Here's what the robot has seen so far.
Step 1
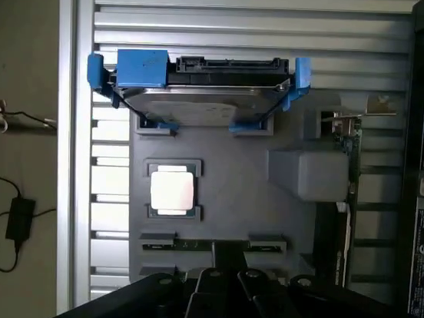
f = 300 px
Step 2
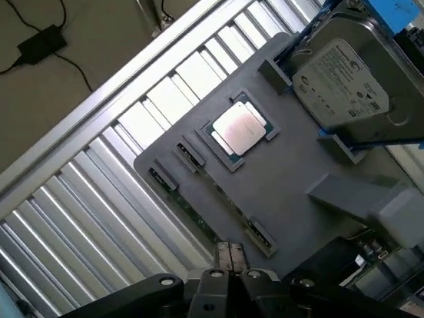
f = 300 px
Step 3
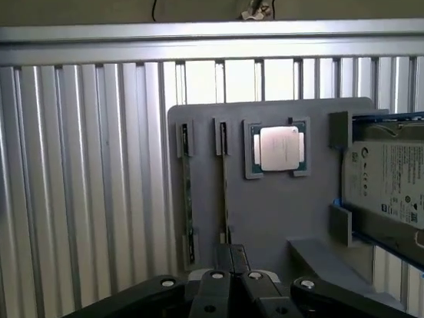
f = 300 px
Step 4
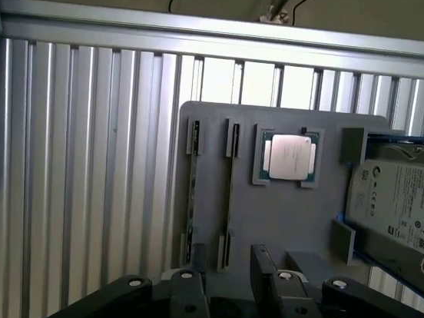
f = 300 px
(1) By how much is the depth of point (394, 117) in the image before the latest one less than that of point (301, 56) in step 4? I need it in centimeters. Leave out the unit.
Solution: 7.0
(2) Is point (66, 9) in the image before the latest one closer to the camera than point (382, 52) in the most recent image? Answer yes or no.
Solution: no
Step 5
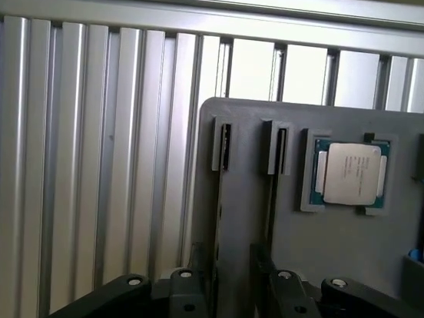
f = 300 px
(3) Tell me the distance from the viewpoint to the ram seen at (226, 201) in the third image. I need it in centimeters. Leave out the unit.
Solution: 30.2
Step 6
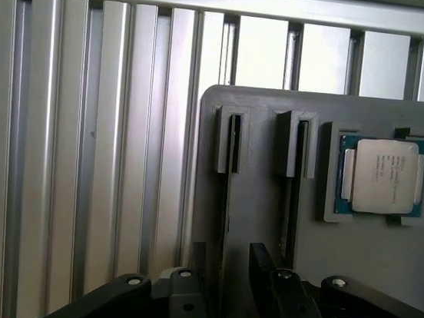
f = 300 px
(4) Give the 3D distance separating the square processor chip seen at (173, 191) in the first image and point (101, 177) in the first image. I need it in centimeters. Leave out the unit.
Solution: 8.5
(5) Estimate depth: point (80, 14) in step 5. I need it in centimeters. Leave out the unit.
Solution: 21.4
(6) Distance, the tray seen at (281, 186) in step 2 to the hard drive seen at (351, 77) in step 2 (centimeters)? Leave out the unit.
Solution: 13.5
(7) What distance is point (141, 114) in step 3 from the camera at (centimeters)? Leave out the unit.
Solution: 30.6
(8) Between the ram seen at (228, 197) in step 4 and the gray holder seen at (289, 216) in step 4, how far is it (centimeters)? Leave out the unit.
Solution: 6.5
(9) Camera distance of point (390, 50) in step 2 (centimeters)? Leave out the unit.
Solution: 16.6
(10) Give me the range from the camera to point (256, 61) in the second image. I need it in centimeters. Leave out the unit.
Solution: 31.1
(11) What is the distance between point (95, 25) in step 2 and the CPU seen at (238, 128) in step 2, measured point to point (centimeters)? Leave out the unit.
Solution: 110.7
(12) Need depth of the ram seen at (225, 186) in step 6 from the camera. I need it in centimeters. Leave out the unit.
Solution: 17.6
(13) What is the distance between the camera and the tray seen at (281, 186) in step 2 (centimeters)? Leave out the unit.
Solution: 31.2
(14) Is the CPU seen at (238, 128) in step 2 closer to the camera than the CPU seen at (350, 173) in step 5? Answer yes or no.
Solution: no
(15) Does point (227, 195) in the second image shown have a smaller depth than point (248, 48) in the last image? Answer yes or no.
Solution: no
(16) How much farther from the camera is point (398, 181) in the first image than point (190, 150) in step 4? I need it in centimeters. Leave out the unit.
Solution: 4.7
